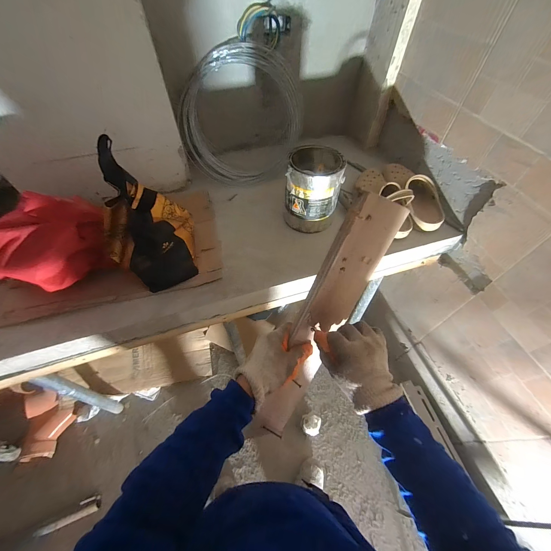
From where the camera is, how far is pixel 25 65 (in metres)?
0.597

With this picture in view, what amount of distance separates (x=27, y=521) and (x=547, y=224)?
2.107 meters

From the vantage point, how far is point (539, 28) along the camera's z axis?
52.2 centimetres

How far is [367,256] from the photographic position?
0.387 meters

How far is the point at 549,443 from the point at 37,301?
1.448 m

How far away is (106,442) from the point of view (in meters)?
1.196

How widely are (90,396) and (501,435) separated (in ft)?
5.036

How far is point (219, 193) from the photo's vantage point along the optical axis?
2.976ft

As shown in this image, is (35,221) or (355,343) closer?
(355,343)

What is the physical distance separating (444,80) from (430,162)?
0.762ft

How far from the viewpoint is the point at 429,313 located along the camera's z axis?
3.390 ft

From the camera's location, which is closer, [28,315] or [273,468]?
[28,315]

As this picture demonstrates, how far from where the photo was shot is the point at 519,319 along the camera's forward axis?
704 mm

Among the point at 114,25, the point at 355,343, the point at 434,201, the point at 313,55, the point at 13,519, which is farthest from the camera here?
the point at 13,519

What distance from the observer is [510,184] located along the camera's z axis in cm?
64.4

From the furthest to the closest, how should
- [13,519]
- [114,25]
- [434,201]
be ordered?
1. [13,519]
2. [434,201]
3. [114,25]

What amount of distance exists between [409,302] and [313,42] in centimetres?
107.0

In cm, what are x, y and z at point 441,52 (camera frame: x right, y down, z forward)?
(47.4, -63.5, 72.3)

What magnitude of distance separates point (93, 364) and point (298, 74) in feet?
4.963

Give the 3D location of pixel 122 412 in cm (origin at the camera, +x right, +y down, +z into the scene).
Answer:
(-75.8, 68.0, 125.6)

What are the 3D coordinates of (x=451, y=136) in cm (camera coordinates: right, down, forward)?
(52.9, -41.7, 76.1)

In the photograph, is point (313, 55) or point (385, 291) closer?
point (313, 55)

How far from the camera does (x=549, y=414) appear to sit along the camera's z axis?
0.695 m
